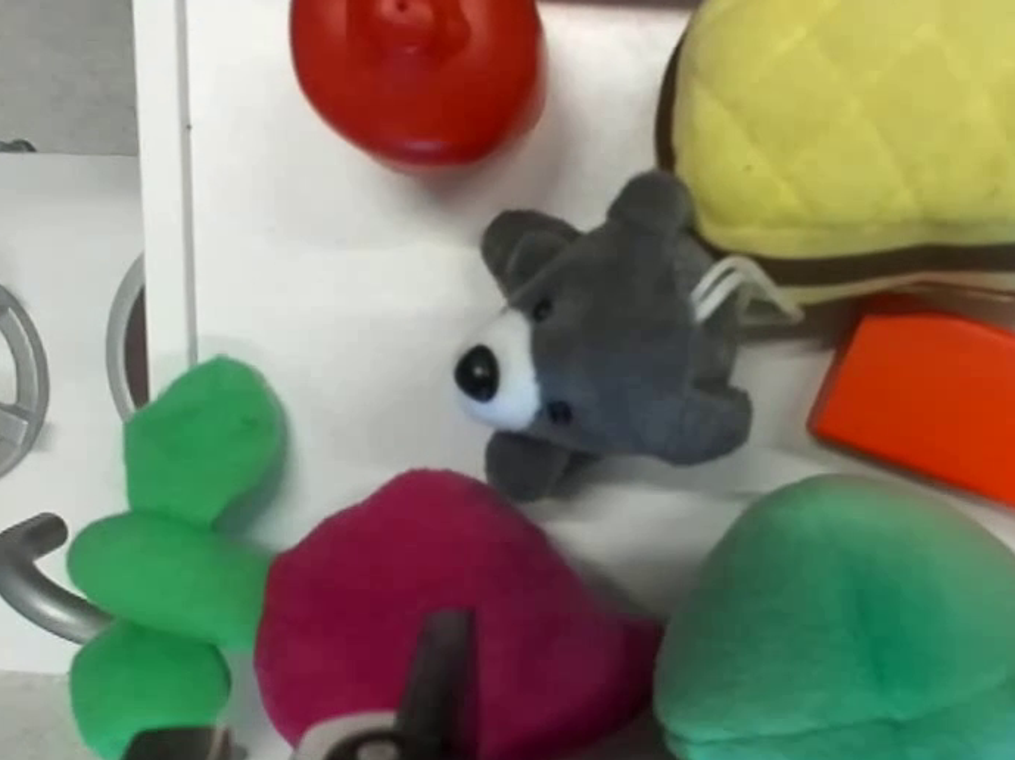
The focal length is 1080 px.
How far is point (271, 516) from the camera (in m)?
0.226
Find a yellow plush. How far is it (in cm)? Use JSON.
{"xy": [965, 125], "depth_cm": 15.4}
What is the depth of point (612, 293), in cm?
16.1
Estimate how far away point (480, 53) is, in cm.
16.4
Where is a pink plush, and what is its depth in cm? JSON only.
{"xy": [539, 632], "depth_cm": 18.2}
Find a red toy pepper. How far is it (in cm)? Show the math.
Position in the image: (422, 72)
Edge pixels: (298, 86), (545, 86)
Apparent size = 545 − 298 = 247 px
Physical size ≈ 3.9 cm
Depth = focal length × physical size / apparent size = 1080 × 3.9 / 247 = 17.1 cm
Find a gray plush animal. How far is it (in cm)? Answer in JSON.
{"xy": [620, 346], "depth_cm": 16.1}
